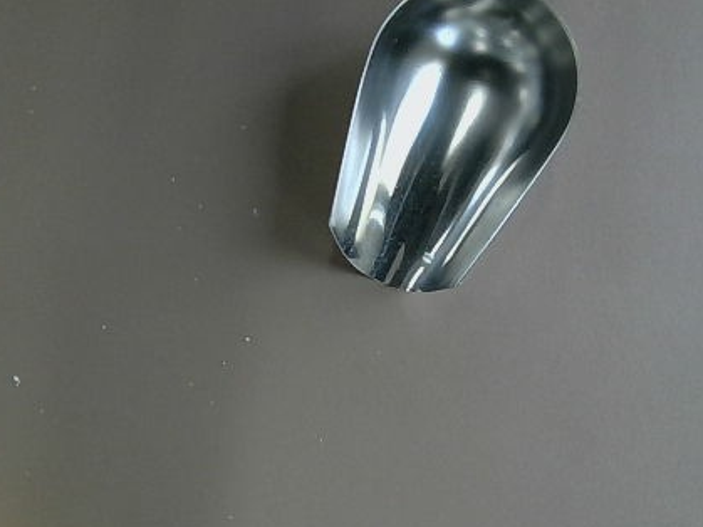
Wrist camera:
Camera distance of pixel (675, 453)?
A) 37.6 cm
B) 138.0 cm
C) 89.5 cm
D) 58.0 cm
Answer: A
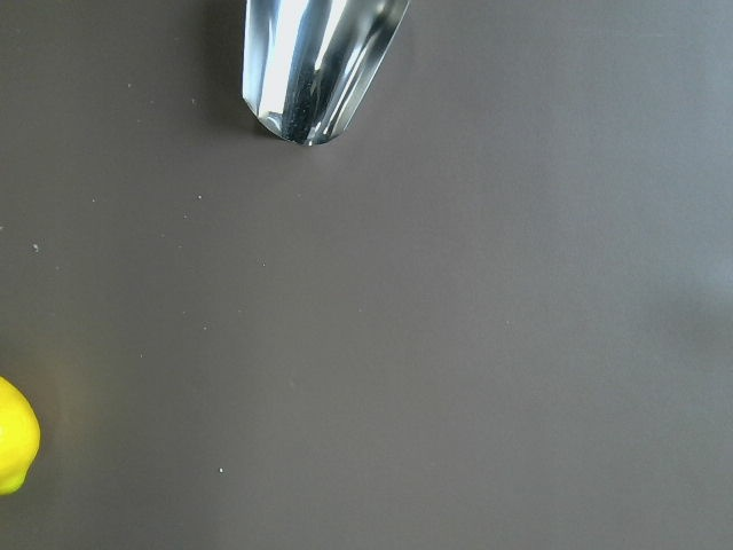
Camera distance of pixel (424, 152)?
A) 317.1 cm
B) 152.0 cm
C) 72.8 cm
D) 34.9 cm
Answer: D
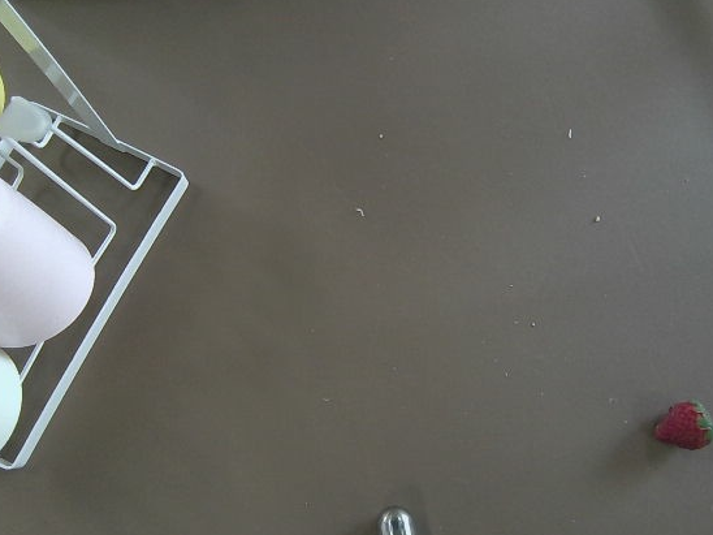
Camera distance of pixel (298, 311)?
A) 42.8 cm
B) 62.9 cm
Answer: A
